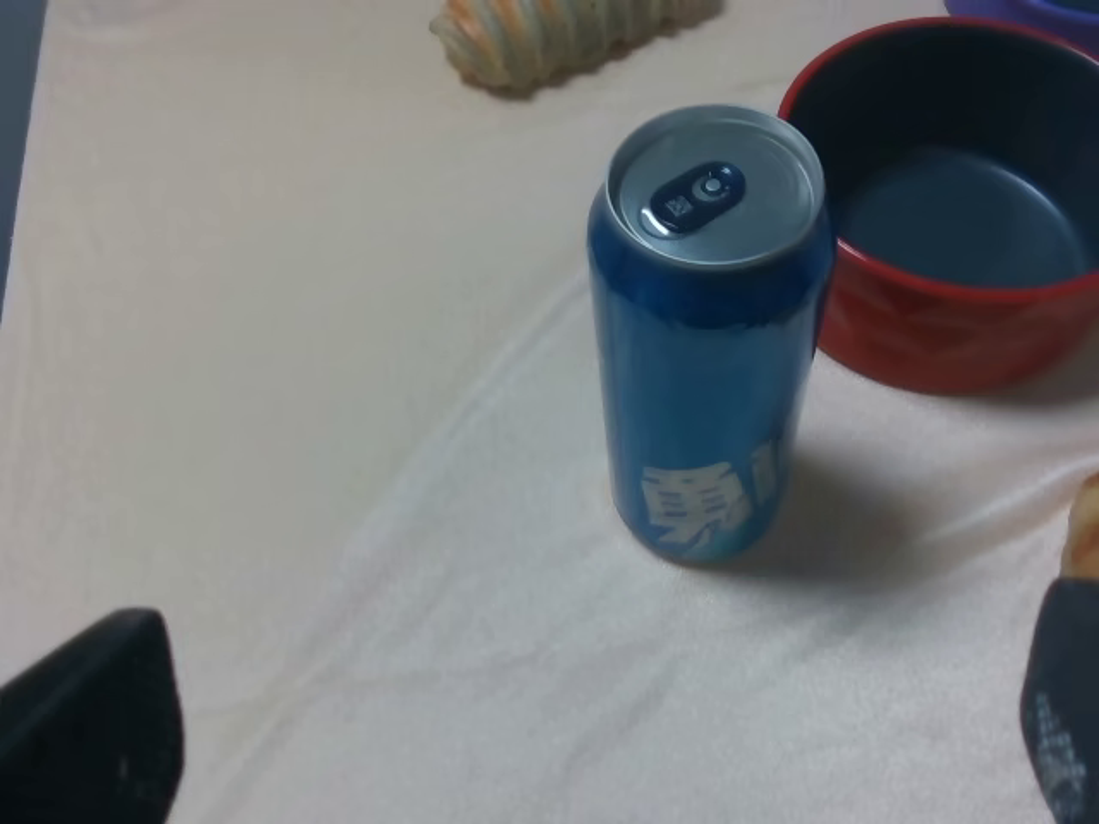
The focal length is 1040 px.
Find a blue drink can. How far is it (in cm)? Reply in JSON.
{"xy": [711, 241], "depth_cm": 25.5}
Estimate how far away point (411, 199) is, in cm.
49.4
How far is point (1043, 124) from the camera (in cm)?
45.2
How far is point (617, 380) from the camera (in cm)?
30.5
